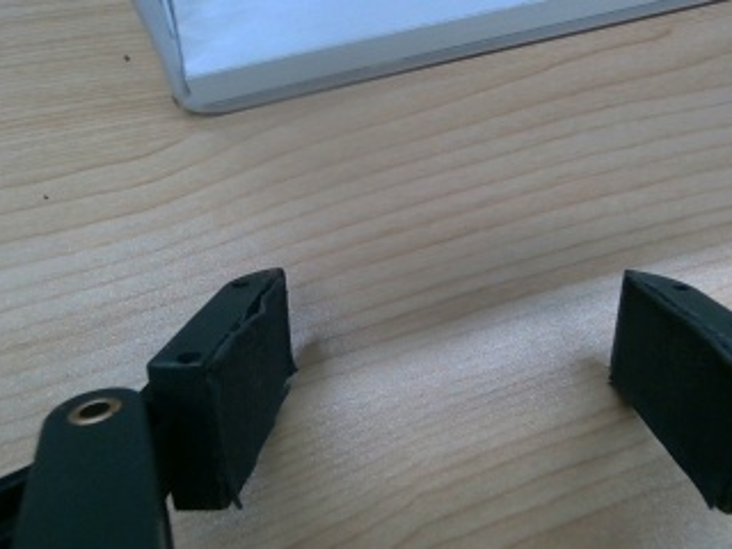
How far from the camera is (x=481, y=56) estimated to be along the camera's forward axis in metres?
0.154

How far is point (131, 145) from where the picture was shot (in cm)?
14.5

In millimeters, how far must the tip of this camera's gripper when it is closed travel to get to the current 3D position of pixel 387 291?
14

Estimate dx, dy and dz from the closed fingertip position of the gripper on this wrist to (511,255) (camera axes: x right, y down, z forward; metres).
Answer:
(0.018, -0.012, 0.007)

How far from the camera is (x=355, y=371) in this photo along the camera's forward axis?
4.29 inches

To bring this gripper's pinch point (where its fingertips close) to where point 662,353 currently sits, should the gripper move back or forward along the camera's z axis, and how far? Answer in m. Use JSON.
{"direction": "back", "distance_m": 0.038}

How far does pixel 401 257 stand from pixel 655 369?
62 mm

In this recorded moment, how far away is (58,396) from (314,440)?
5.7cm

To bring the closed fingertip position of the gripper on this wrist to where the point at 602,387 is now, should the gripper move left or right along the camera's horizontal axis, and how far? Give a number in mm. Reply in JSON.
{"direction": "right", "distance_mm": 33}

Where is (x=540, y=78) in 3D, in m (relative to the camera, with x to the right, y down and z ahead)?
(0.054, -0.060, 0.148)

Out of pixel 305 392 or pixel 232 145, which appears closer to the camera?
pixel 305 392

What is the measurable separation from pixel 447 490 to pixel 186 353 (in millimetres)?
58

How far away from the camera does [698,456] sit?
67 millimetres

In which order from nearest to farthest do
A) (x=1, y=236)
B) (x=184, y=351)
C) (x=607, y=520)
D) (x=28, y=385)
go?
(x=184, y=351) → (x=607, y=520) → (x=28, y=385) → (x=1, y=236)

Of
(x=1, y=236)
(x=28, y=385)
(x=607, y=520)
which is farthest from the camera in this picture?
(x=1, y=236)

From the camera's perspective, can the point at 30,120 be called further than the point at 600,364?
Yes

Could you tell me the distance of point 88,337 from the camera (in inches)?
4.62

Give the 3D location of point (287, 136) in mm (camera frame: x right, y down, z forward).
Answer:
(-22, -39, 143)

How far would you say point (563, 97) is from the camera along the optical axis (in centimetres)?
14.4

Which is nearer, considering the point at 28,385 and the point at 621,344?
the point at 621,344

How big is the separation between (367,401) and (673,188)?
3.83 inches

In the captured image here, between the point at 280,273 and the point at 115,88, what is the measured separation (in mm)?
105

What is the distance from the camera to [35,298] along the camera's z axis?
12.3 centimetres

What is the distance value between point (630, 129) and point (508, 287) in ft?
0.212

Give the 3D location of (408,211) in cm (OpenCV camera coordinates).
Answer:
(1.1, -1.6, 12.8)

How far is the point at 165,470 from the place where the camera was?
0.219ft

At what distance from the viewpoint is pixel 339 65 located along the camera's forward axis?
0.469ft
